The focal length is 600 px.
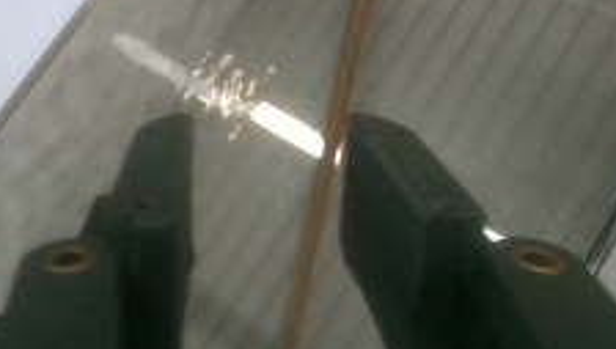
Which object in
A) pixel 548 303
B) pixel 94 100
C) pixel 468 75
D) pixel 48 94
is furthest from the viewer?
pixel 468 75

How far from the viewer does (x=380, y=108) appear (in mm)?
229

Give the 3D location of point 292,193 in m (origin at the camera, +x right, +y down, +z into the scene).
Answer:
(-0.006, 0.007, 0.225)

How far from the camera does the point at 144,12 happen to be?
0.665ft

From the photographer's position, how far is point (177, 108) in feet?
0.80

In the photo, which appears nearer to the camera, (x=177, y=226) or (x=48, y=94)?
(x=177, y=226)

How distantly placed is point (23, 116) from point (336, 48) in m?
0.12

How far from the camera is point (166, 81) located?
0.769 ft

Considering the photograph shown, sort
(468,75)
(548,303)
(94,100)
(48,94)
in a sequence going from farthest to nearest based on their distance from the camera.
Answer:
1. (468,75)
2. (94,100)
3. (48,94)
4. (548,303)

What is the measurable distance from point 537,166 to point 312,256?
0.08 metres

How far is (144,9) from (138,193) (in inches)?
5.69

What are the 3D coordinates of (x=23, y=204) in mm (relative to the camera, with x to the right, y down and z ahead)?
(-99, 11, 199)

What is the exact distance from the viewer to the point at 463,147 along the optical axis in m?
0.22

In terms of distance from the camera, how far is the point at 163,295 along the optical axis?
0.237ft

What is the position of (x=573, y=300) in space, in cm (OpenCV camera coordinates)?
(2.7, 1.3, 6.8)

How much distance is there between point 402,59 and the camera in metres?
0.23

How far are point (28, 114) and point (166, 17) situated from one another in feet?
0.21

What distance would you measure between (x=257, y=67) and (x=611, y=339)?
0.644ft

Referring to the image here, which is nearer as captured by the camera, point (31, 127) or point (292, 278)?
point (31, 127)

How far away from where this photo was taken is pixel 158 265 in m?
0.07

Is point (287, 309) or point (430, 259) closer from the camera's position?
point (430, 259)

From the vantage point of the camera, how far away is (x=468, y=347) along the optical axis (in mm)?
78

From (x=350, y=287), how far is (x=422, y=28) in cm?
10.2
